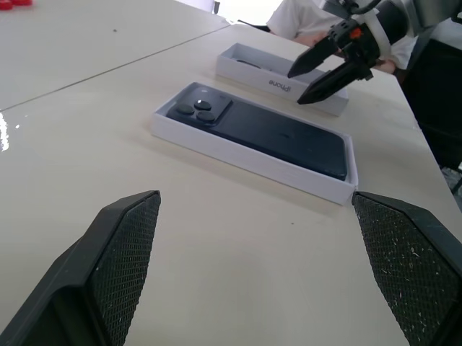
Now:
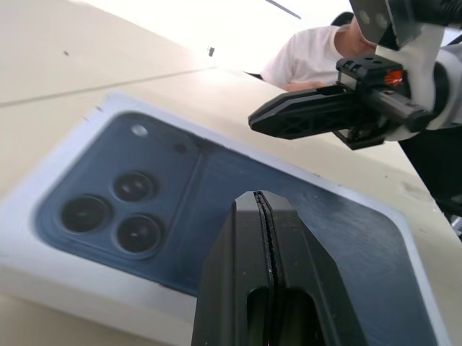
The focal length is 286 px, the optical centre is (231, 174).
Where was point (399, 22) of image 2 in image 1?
out of view
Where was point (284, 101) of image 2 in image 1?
moved
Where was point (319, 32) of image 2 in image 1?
out of view
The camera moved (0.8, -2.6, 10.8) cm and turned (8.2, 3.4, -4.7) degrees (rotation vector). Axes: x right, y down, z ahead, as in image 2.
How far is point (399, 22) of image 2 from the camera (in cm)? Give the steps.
Same point in image 1: out of view, so can't triangulate
Depth ≈ 15.0 cm
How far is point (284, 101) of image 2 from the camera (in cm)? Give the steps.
Same point in image 1: it moved, so can't triangulate
Depth ≈ 18.7 cm
